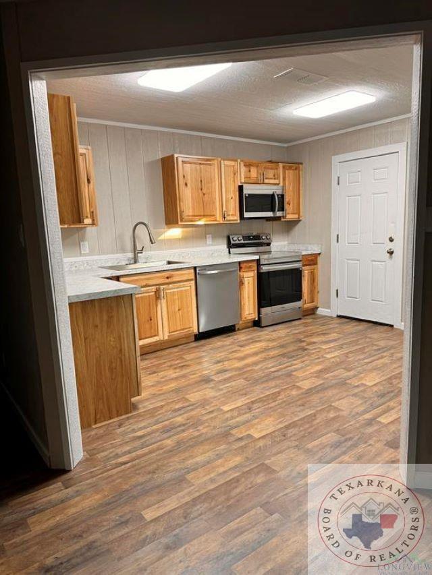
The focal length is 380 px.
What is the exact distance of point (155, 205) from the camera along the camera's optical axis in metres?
4.54

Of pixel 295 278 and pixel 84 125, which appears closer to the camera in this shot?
pixel 84 125

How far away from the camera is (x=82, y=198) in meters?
2.32

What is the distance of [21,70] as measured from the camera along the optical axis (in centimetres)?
179

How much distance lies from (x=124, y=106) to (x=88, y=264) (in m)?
1.63

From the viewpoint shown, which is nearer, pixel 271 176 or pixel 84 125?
pixel 84 125

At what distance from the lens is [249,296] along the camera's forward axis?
4777 millimetres

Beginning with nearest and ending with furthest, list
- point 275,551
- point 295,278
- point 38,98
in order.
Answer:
point 275,551 < point 38,98 < point 295,278

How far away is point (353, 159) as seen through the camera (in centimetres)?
483

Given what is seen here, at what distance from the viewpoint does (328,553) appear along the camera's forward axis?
1505 mm

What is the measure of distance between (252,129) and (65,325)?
11.9 ft

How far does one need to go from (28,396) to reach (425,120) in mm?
2601

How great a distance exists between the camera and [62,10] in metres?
1.73

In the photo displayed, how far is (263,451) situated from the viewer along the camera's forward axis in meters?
2.20

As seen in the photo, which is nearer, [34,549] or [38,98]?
[34,549]

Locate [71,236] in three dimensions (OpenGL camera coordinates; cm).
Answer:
(-150, 53, -402)

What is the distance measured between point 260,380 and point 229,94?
97.9 inches

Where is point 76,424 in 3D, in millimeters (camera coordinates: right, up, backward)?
(-775, -762, -2139)

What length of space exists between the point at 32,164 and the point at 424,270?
1.88 m

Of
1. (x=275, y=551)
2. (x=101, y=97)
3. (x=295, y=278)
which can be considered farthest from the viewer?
(x=295, y=278)

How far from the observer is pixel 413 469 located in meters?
1.84

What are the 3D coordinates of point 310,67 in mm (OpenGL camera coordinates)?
(718, 1665, -2910)

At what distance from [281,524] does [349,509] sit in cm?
33
